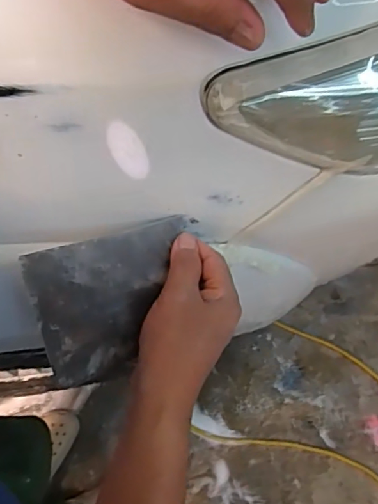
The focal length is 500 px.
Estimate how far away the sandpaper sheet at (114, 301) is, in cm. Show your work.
Edge pixels: (20, 265), (189, 220)
Physical span ≈ 12.9 cm
Span in pixels = √((189 − 20)² + (265 − 220)²) = 175 px
Depth = focal length × physical span / span in pixels = 500 × 12.9 / 175 = 36.9 cm
